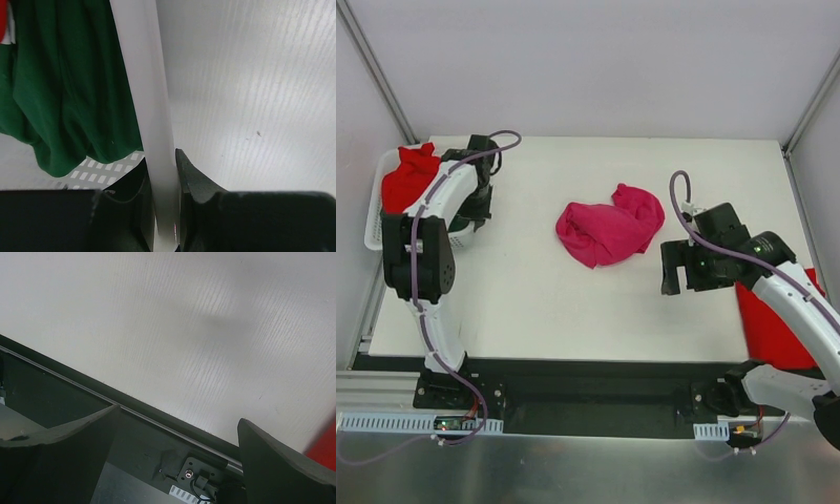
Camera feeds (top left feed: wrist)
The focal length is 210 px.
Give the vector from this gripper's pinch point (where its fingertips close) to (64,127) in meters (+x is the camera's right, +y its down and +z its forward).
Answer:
(-0.075, -0.019, 0.000)

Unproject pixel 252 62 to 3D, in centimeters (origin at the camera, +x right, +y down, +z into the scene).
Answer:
(6.7, -5.4, 16.4)

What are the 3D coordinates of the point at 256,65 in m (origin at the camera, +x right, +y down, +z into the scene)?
(0.070, -0.051, 0.164)

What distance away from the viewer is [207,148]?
235 mm

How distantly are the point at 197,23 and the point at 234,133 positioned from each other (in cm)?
11.1

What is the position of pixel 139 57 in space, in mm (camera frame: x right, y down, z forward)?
(-10, -26, 74)

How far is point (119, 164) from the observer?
10.83 inches

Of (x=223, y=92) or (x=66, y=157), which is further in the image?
(x=223, y=92)

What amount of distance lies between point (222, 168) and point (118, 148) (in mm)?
141

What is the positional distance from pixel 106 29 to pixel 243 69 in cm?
11.0

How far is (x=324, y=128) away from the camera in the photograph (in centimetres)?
18.0

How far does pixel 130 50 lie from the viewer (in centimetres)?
7.3

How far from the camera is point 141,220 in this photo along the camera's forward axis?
0.063 metres

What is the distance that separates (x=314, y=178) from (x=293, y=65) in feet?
0.436

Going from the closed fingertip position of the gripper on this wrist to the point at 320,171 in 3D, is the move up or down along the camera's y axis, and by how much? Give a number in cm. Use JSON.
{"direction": "down", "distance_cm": 2.6}

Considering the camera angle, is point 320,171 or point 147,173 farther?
point 320,171

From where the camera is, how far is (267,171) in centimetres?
23.1

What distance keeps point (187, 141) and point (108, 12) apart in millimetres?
157

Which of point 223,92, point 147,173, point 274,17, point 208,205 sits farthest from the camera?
point 223,92

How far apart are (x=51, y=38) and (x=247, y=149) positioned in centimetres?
19.7

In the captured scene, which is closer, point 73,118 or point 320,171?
point 73,118

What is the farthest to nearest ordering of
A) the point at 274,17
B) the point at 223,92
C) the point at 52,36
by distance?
the point at 223,92, the point at 274,17, the point at 52,36

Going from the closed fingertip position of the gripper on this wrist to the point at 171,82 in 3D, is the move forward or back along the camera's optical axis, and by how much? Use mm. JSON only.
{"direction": "forward", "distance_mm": 46}

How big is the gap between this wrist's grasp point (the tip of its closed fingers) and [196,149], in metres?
0.098

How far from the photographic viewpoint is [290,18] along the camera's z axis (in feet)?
0.456

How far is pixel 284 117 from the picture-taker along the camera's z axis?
0.607 feet

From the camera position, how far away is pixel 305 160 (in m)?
0.207
